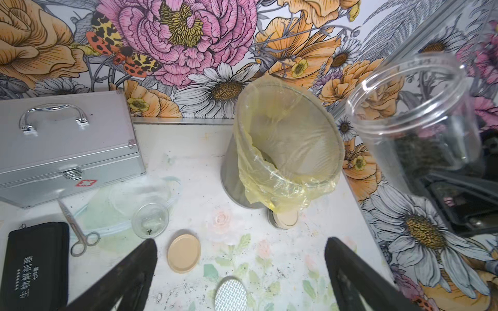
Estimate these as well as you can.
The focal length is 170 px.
Horizontal side of the fingertips where the tan lid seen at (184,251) appears: left
direction to move the tan lid to reach the metal case seen at (64,154), left or right: left
Vertical direction in the photo, the metal case seen at (64,154) to the tan lid: down.
